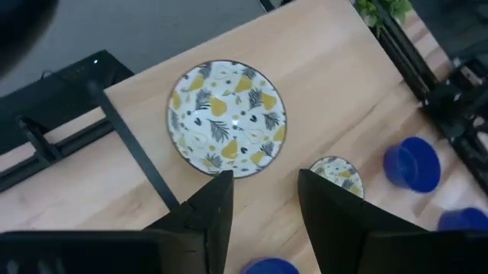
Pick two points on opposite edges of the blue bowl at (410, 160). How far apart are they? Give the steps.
Real span: about 12.1 cm
Edge pixels: (384, 155), (440, 170)
Span in pixels = sqrt((440 - 384)^2 + (170 - 155)^2) = 58 px
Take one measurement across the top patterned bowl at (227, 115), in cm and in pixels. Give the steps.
Real span: about 12.3 cm
Edge pixels: (168, 110), (286, 126)
Span in pixels = sqrt((286 - 168)^2 + (126 - 110)^2) = 119 px
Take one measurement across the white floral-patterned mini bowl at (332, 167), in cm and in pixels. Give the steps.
Real span: about 9.1 cm
Edge pixels: (318, 160), (361, 183)
Span in pixels = sqrt((361 - 318)^2 + (183 - 160)^2) = 49 px
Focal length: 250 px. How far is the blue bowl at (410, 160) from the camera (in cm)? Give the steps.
Depth = focal length * real span / span in pixels = 250 * 12.1 / 58 = 52.2 cm
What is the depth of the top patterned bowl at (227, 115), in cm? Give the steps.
Depth = focal length * real span / span in pixels = 250 * 12.3 / 119 = 25.8 cm
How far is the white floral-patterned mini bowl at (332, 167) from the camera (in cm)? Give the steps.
Depth = focal length * real span / span in pixels = 250 * 9.1 / 49 = 46.4 cm
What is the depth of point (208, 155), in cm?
26.8
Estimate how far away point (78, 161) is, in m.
0.377
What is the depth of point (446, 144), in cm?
61.5
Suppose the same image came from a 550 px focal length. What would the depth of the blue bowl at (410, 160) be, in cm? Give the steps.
Depth = focal length * real span / span in pixels = 550 * 12.1 / 58 = 114.7 cm
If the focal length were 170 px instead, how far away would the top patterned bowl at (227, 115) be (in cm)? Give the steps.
Depth = focal length * real span / span in pixels = 170 * 12.3 / 119 = 17.6 cm
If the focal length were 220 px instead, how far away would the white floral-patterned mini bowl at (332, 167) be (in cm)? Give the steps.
Depth = focal length * real span / span in pixels = 220 * 9.1 / 49 = 40.9 cm
